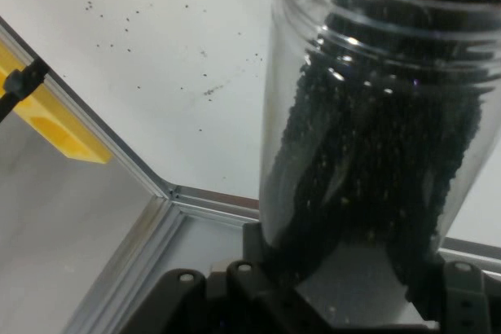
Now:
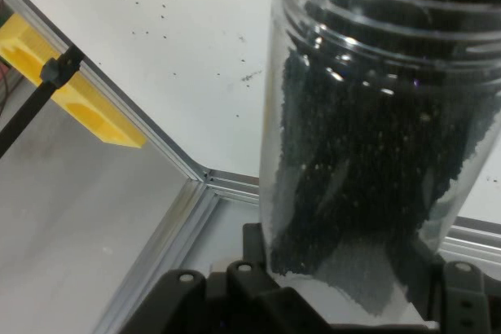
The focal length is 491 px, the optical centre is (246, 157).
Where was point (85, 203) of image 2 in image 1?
[46, 220]
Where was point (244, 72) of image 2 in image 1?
[206, 87]
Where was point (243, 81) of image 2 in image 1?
[205, 95]
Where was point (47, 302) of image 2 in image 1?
[3, 322]
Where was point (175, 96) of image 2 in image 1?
[139, 110]
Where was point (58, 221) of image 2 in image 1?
[17, 239]
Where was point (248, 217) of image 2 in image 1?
[214, 235]
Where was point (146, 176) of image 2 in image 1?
[110, 193]
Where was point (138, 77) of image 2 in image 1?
[103, 91]
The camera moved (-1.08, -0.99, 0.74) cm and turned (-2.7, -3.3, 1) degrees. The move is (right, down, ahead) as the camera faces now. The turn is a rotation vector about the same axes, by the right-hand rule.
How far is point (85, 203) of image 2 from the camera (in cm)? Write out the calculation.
In image 1: (46, 220)
Lens distortion: small
Without the rotation = (46, 220) rotated by (2.7, 3.3, -1) degrees = (80, 199)
Parallax in x = 80 - 85 = -5 px, too small to triangulate
Depth: about 122.2 cm
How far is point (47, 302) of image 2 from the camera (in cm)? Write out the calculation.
In image 1: (3, 322)
Lens distortion: small
Without the rotation = (3, 322) rotated by (2.7, 3.3, -1) degrees = (43, 297)
Parallax in y = 297 - 302 = -5 px, too small to triangulate
Depth: about 109.1 cm
